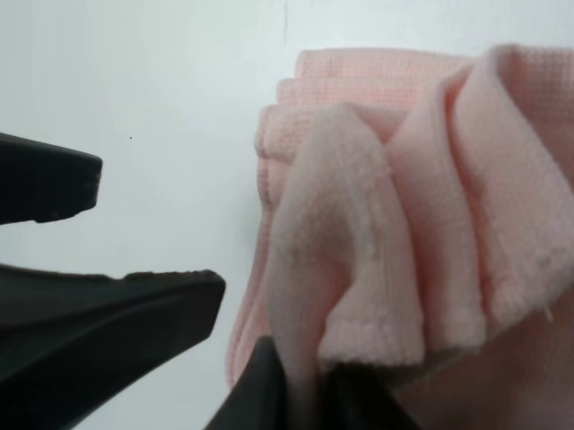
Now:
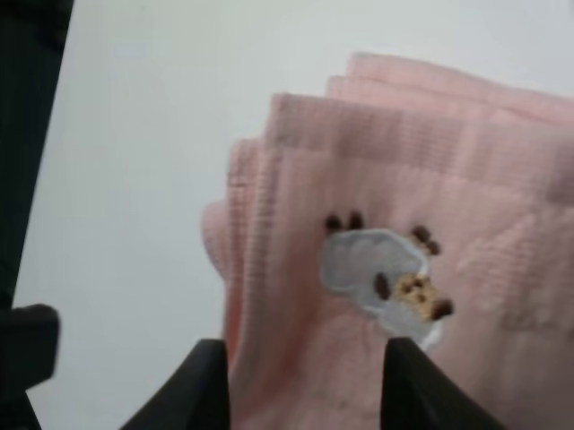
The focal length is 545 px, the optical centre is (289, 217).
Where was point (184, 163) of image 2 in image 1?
[133, 147]
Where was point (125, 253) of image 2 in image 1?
[80, 251]
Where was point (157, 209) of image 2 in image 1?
[109, 199]
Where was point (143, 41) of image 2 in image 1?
[77, 22]
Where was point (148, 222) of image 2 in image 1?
[101, 215]
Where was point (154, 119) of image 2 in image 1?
[97, 104]
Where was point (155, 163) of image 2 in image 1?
[103, 150]
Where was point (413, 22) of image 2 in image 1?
out of view
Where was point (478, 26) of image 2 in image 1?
out of view
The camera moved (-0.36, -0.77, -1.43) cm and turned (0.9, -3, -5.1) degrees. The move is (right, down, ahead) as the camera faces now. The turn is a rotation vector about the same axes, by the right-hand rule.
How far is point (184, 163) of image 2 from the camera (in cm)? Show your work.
Same point in image 1: (133, 147)
Lens distortion: small
Corrected for the turn = (133, 147) rotated by (-0.9, 3, 5.1) degrees = (170, 144)
Disparity in y = 144 - 163 = -19 px
Pixels from centre = 144 - 217 = -73 px
Depth = (focal length * move down - pixels from centre * move ahead) / disparity = (545 * (-0.77) - (-73) * (-1.43)) / (-19) = (-419.65 - 104.39) / (-19) = -524.04 / (-19) = 27.6 cm
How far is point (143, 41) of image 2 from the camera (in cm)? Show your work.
Same point in image 1: (77, 22)
Lens distortion: small
Corrected for the turn = (77, 22) rotated by (-0.9, 3, 5.1) degrees = (127, 19)
Disparity in y = 19 - 41 = -22 px
Pixels from centre = 19 - 217 = -198 px
Depth = (focal length * move down - pixels from centre * move ahead) / disparity = (545 * (-0.77) - (-198) * (-1.43)) / (-22) = (-419.65 - 283.14) / (-22) = -702.79 / (-22) = 31.9 cm
